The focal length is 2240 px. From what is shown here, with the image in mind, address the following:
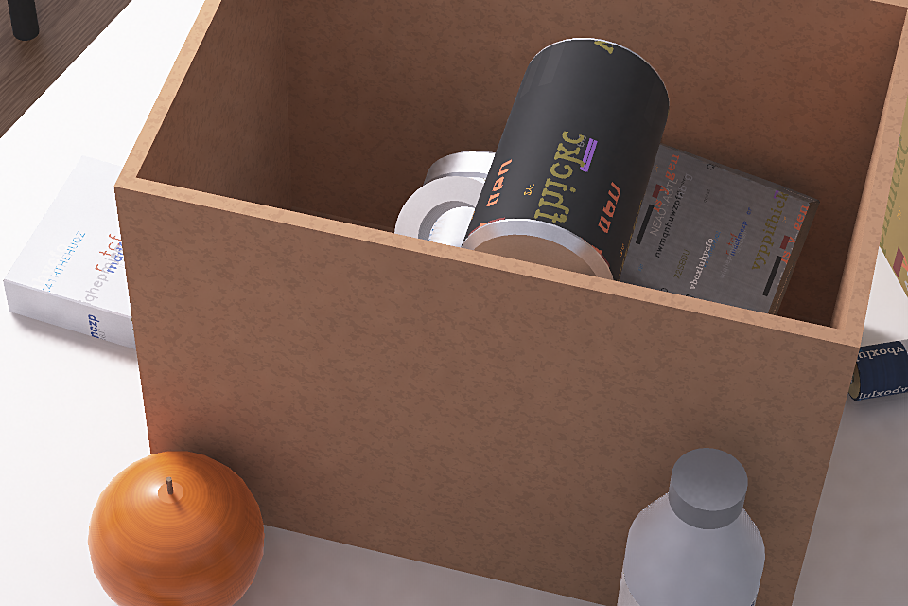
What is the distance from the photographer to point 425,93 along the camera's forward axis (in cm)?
109.0

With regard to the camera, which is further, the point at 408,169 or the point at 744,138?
the point at 408,169

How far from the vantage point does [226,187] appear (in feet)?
3.411

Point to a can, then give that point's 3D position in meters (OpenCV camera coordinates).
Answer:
[573,160], at (0.049, -0.058, 0.918)

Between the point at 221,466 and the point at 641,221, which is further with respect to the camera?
the point at 641,221

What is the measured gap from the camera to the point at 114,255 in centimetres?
112.6

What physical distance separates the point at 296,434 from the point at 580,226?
17.7 centimetres

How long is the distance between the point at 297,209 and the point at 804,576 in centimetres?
33.1

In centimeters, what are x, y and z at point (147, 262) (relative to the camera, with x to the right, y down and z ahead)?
(-12.7, -1.7, 92.7)

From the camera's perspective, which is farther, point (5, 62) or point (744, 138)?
point (5, 62)

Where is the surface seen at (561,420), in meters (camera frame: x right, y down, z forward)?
(0.045, 0.049, 0.935)

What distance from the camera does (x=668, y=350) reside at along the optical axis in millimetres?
882

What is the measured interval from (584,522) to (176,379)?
0.190m

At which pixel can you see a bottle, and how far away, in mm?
(695, 540), 887 mm

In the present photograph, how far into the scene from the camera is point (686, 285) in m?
1.069

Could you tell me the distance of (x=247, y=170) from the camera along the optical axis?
107.1cm

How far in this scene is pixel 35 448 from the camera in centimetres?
108.1

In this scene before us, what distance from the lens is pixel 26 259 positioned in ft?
3.684

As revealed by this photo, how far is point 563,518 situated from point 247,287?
0.591 ft
